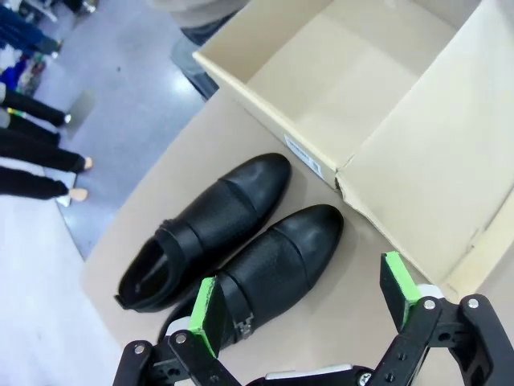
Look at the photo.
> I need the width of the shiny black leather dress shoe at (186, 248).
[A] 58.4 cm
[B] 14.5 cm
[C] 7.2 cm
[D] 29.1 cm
C
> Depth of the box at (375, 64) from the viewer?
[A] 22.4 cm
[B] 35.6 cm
B
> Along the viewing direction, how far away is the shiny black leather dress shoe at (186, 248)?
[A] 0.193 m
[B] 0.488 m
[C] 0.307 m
C
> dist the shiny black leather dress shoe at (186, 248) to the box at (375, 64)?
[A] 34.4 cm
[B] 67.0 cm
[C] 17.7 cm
A
